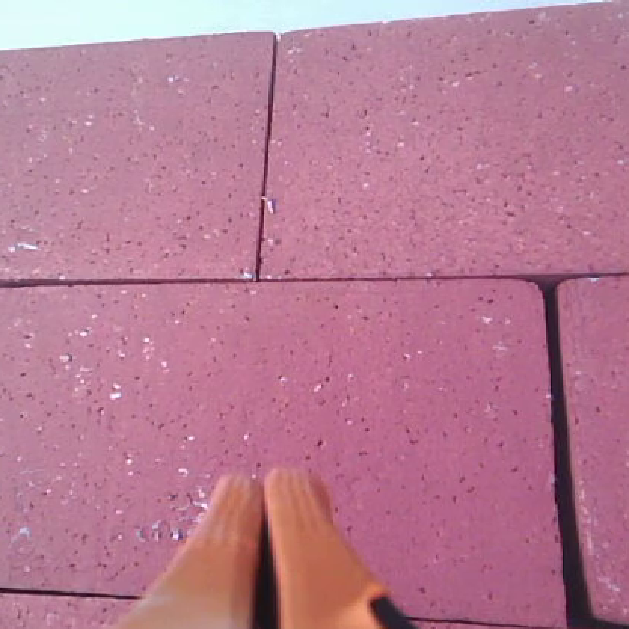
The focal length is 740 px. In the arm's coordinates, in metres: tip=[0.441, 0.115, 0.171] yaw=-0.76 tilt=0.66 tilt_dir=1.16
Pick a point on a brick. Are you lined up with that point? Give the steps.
Brick: pixel (552, 139)
Going straight down, the gripper lands at: (365, 528)
Gap right in the picture: about 0.073 m
Gap up in the picture: about 0.145 m
Picture right, in the arm's axes = (cos(yaw), sin(yaw)) = (cos(-0.76), sin(-0.76)) = (0.725, -0.689)
Picture up, in the arm's axes = (-sin(yaw), cos(yaw)) = (0.689, 0.725)
Move = gap right * picture right + gap up * picture up = 0.073 * (0.725, -0.689) + 0.145 * (0.689, 0.725) = (0.153, 0.055) m
Goal = tip + move = (0.441, 0.115) + (0.153, 0.055) = (0.594, 0.170) m
Distance to move = sqrt(0.153^2 + 0.055^2) = 0.163 m
Lined up (within 0.02 m)? 0.163 >= 0.02, so no
